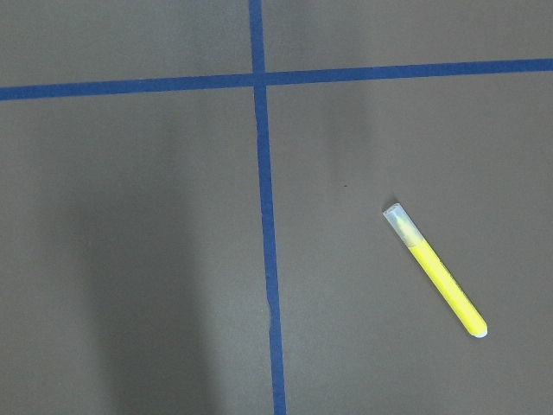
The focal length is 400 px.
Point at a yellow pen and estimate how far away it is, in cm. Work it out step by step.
Pixel: (435, 270)
Edge pixels: (389, 206), (483, 336)
Size in the image = sqrt((483 - 389)^2 + (336 - 206)^2) = 160 px
True size ≈ 14.0 cm
Distance = focal length * true size / size in the image = 400 * 14.0 / 160 = 35.0 cm
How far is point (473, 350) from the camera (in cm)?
34.7
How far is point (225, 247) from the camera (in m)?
0.330
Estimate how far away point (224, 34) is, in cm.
31.8
